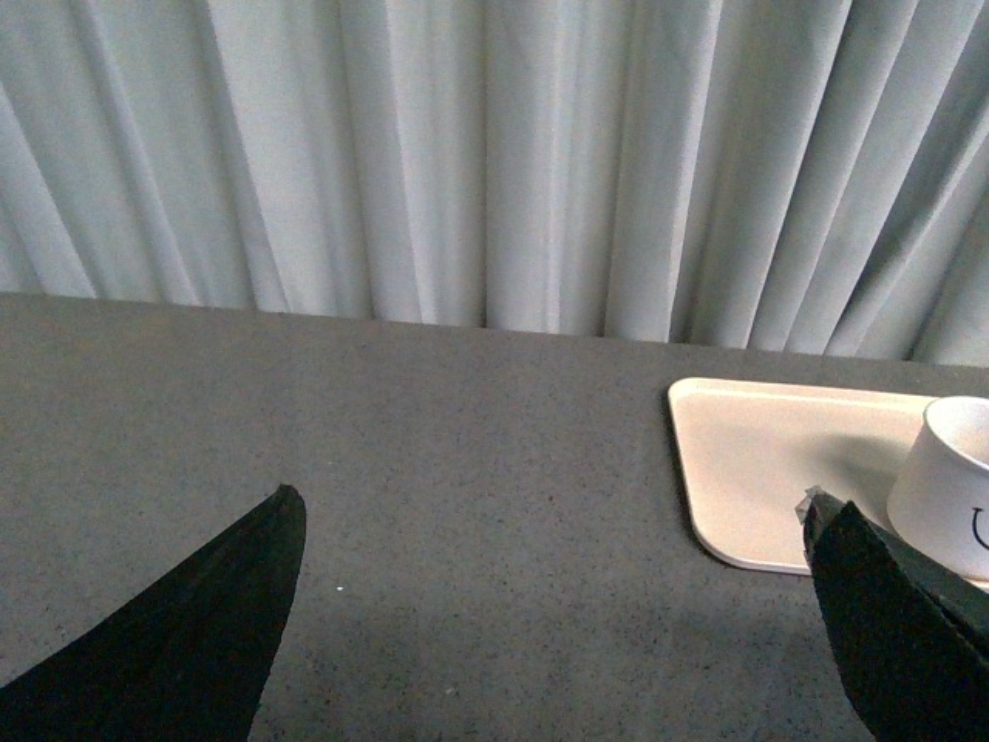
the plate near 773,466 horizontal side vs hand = right
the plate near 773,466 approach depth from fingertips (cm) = 31
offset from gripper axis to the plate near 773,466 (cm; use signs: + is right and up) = 21, -23
